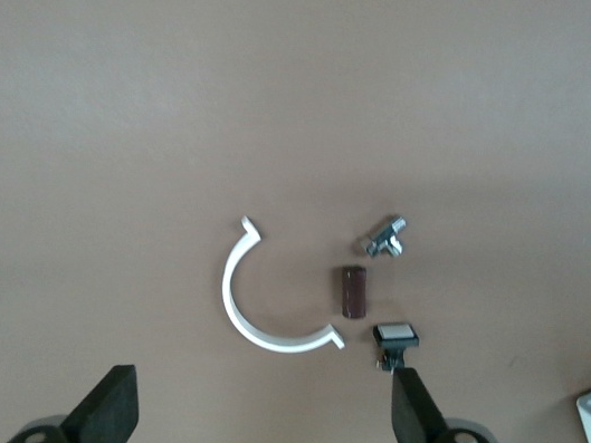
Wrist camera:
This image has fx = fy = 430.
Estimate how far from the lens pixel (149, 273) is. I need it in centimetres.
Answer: 52.0
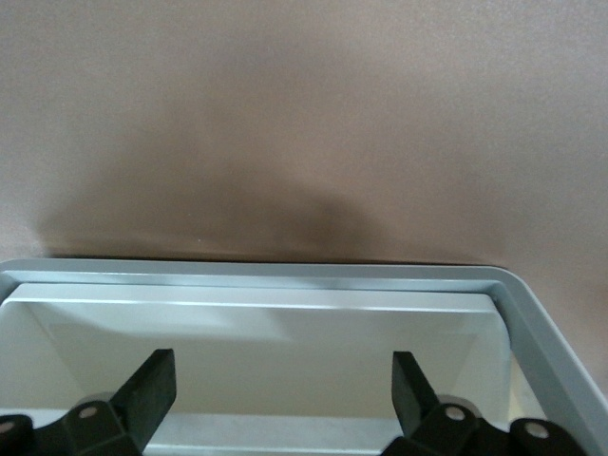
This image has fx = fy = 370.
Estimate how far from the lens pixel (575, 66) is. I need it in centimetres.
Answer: 13.8
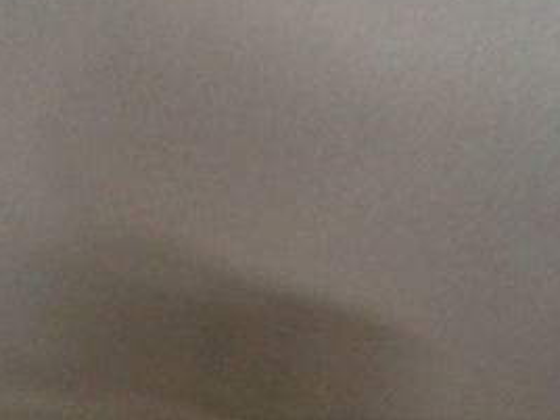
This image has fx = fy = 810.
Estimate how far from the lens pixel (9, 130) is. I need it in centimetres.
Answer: 17.3
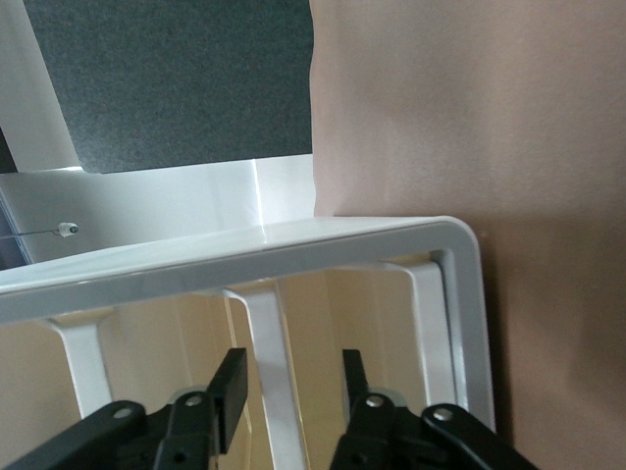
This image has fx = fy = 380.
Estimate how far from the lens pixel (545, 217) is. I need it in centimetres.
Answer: 12.3
